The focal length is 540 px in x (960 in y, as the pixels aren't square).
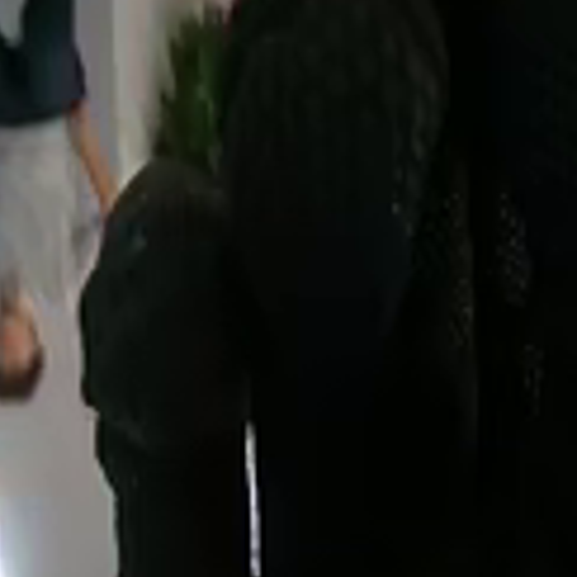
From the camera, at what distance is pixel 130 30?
10.092 ft

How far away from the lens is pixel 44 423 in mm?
3325

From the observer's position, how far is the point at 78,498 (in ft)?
10.687

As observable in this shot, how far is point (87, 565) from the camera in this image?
3.256m

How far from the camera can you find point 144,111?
124.61 inches

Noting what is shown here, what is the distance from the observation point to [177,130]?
333.4cm

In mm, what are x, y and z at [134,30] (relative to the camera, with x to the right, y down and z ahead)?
(-830, -803, 3106)

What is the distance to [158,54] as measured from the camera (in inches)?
127.18

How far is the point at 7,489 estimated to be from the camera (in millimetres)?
3481

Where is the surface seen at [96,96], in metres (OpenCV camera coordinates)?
(-1.013, -0.585, 3.073)

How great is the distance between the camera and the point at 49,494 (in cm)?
334.2
